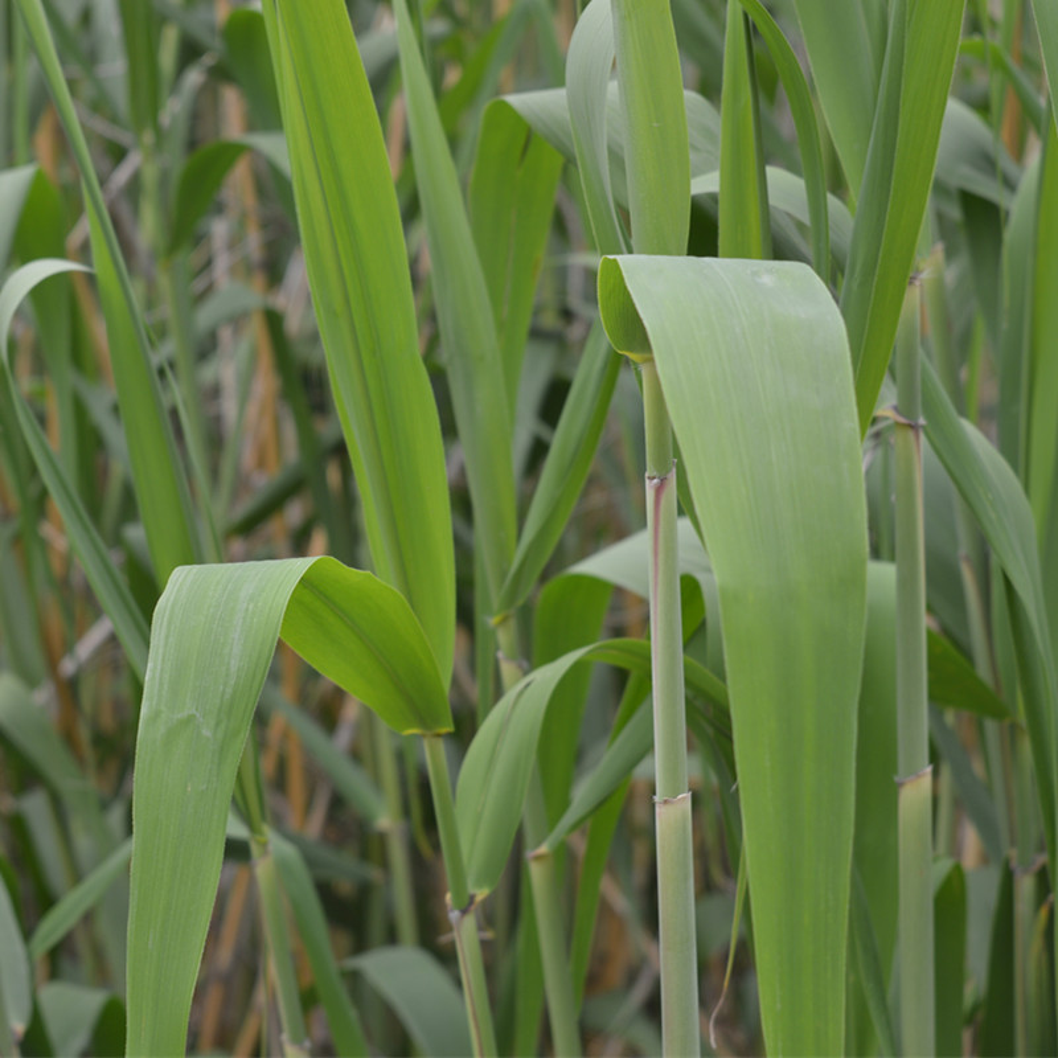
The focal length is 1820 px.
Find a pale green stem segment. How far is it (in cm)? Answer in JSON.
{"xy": [394, 835], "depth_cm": 76.5}
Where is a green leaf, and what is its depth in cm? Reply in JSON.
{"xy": [511, 224], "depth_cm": 54.3}
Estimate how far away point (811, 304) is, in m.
0.38
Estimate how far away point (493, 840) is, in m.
0.49
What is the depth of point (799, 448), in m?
0.37
